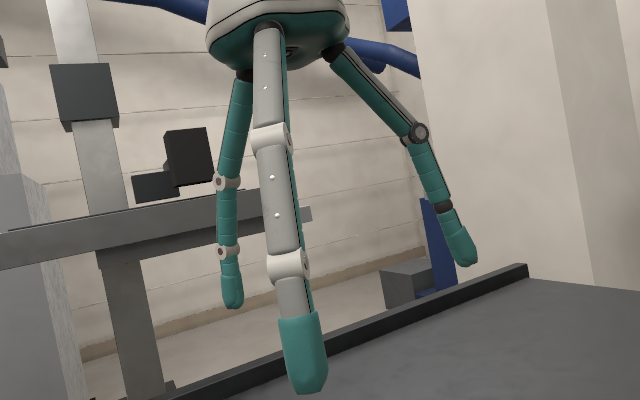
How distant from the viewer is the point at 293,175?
164 millimetres

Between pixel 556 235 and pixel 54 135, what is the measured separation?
146.24 inches

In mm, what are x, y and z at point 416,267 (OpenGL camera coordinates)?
(733, -513, -3157)

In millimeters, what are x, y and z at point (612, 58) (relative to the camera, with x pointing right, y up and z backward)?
(934, 452, -1327)

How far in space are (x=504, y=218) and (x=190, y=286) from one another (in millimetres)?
3135

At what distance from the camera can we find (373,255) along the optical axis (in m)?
4.789

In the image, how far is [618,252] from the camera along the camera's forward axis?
1277 mm

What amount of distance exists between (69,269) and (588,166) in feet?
12.116

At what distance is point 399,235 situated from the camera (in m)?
4.970

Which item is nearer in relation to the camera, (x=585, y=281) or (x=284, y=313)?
(x=284, y=313)

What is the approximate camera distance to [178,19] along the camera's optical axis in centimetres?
396.8

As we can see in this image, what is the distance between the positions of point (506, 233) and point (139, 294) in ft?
4.065

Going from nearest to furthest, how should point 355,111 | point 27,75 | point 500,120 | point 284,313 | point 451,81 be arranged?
point 284,313, point 500,120, point 451,81, point 27,75, point 355,111

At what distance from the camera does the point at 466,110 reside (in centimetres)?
150.9

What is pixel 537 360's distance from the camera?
565mm

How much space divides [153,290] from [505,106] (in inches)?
132.00

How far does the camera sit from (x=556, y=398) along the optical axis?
47.3cm

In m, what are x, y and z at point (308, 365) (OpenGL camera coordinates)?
(-0.004, -0.057, -0.142)

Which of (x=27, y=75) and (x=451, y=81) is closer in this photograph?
(x=451, y=81)

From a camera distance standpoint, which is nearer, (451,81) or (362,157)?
(451,81)

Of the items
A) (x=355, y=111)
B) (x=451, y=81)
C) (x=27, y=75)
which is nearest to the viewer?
(x=451, y=81)

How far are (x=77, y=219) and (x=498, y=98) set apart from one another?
1.288 meters

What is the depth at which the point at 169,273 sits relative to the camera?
379.4 cm
